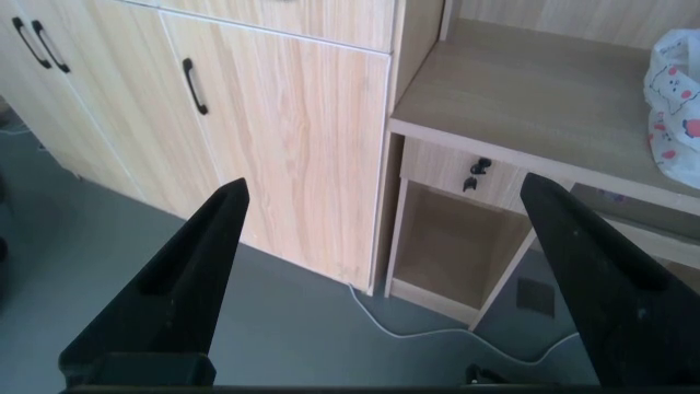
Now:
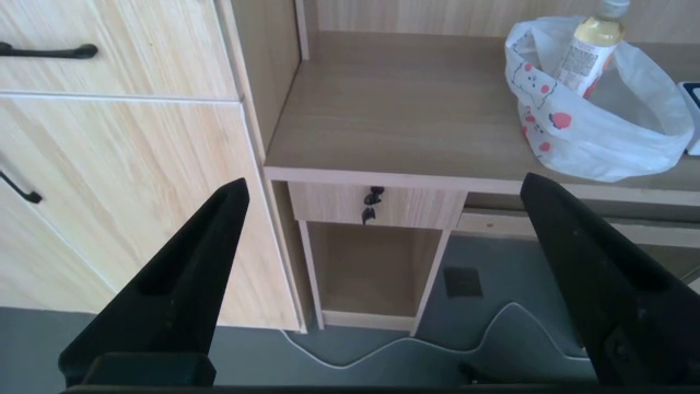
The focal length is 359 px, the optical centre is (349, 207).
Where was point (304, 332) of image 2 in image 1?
[370, 294]
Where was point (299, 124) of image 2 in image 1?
[426, 91]
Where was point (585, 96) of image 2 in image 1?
out of view
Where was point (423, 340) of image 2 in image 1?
[481, 338]
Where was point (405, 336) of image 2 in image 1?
[463, 328]
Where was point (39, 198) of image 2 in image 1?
[206, 111]
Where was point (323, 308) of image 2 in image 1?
[394, 275]
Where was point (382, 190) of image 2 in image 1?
[489, 164]
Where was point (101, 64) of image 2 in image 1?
[292, 5]
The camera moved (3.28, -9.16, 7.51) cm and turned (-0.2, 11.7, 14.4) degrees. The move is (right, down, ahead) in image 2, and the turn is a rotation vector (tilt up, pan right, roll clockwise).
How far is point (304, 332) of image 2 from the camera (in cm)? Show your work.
Same point in image 1: (370, 294)
Lens distortion: small
Corrected for the turn = (370, 294) rotated by (0.2, -11.7, -14.4) degrees = (318, 294)
Shift in y = 294 − 332 = -38 px
Pixels from centre = 294 − 207 = 87 px
Depth = (focal length × move down − pixels from centre × move ahead) / shift = (359 × (-9.16) − 87 × 7.51) / (-38) = (-3288.44 − 653.37) / (-38) = -3941.81 / (-38) = 103.7 cm
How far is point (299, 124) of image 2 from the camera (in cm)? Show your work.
Same point in image 1: (426, 91)
Lens distortion: small
Corrected for the turn = (426, 91) rotated by (0.2, -11.7, -14.4) degrees = (322, 85)
Shift in y = 85 − 124 = -39 px
Pixels from centre = 85 − 207 = -122 px
Depth = (focal length × move down − pixels from centre × move ahead) / shift = (359 × (-9.16) − (-122) × 7.51) / (-39) = (-3288.44 − (-916.22)) / (-39) = -2372.22 / (-39) = 60.8 cm
